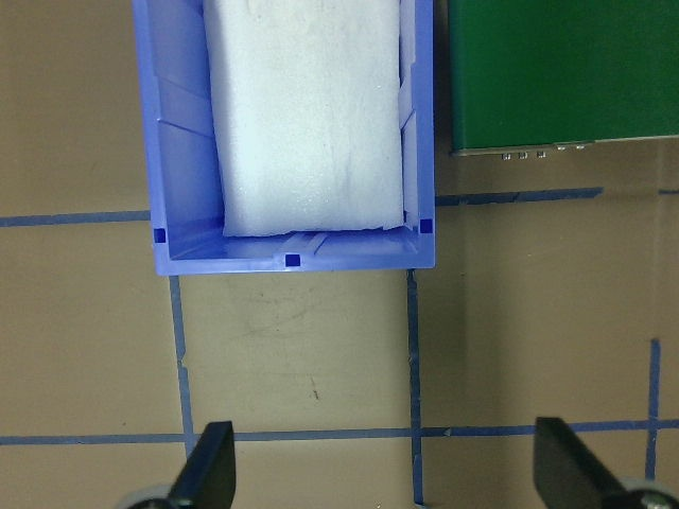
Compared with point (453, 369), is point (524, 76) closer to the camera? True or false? True.
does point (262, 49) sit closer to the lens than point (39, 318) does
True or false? True.
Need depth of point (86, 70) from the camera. Approximately 473 mm.
